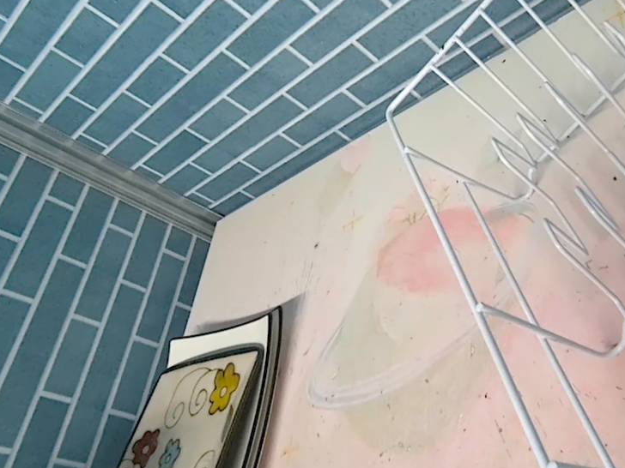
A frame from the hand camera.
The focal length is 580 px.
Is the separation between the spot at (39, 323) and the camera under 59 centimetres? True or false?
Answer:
False.
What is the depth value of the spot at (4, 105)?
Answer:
I'd estimate 84.0 centimetres.
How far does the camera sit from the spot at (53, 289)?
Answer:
It's 84.1 centimetres away.
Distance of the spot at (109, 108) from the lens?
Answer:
80.5 centimetres from the camera.
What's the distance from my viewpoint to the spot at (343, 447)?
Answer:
Estimated at 51.2 centimetres.
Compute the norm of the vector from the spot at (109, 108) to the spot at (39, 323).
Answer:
Roughly 26.4 centimetres.
